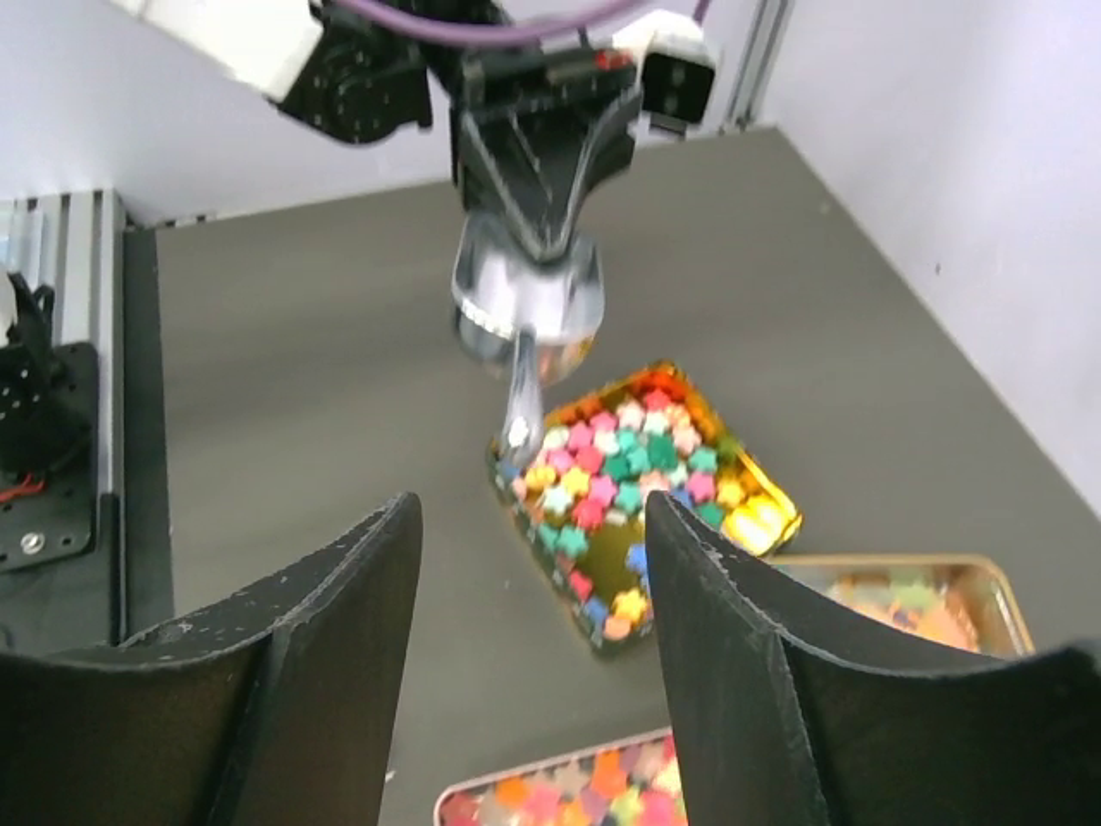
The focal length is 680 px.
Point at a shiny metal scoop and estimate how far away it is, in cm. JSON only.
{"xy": [528, 317], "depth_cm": 27.2}
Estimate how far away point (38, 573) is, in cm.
46.5
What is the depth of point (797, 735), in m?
0.06
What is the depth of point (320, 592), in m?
0.09
